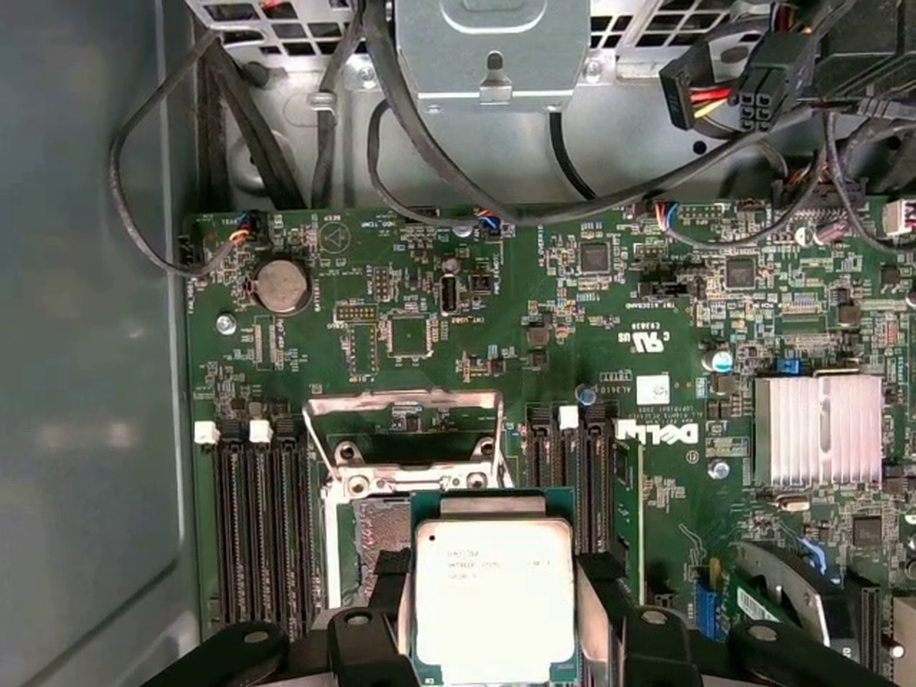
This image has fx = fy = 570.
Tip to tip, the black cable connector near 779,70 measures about 1.0 inches.
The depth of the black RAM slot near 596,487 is 8.8 inches.
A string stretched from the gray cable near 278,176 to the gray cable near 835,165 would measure 8.5 inches.
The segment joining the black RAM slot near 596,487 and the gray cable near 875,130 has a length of 6.6 inches.
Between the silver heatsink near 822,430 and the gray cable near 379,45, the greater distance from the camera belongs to the silver heatsink.
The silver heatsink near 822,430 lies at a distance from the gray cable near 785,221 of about 3.2 inches.
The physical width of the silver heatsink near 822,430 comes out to 1.8 inches.
